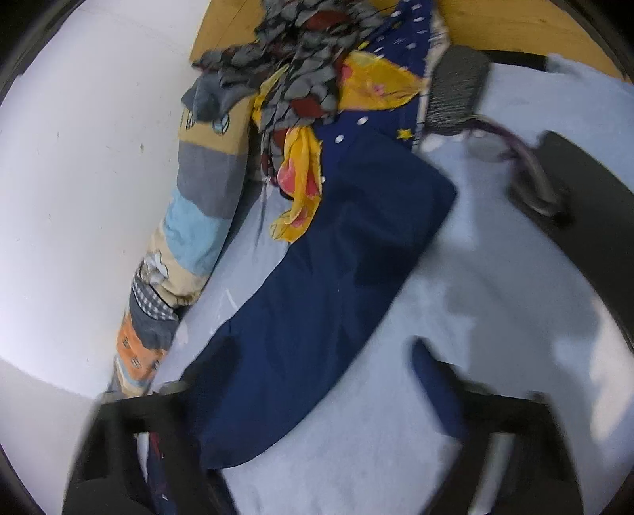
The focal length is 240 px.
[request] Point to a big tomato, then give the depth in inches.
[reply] No big tomato in this image
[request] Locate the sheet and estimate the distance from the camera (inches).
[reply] [475, 277], 5.6 inches
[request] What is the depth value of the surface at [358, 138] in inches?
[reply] 8.0 inches
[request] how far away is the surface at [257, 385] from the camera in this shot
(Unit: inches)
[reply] 9.5 inches
